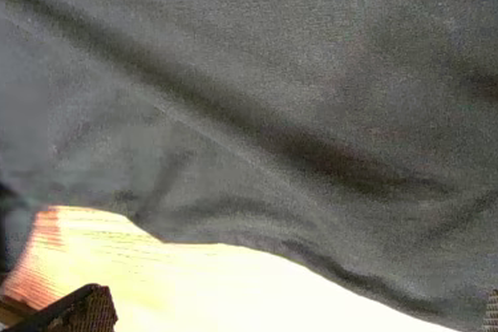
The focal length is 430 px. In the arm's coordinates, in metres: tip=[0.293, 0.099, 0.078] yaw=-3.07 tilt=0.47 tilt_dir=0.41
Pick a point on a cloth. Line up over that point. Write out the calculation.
Cloth: pixel (396, 98)
Where the gripper would land: (401, 128)
Error right in the image ~ -0.003 m
Error up in the image ~ 0.011 m
Image right, in the arm's axes = (cos(yaw), sin(yaw)) = (cos(-3.07), sin(-3.07)) = (-0.997, -0.072)
Image up, in the arm's axes = (-sin(yaw), cos(yaw)) = (0.072, -0.997)
Move = error right * image right + error up * image up = -0.003 * (-0.997, -0.072) + 0.011 * (0.072, -0.997) = (0.004, -0.011) m
New position = tip + move = (0.293, 0.099) + (0.004, -0.011) = (0.297, 0.088) m
Distance to move = sqrt(0.004**2 + (-0.011)**2) = 0.012 m
Lined up before the move (within 0.02 m)? 0.012 < 0.02, so yes
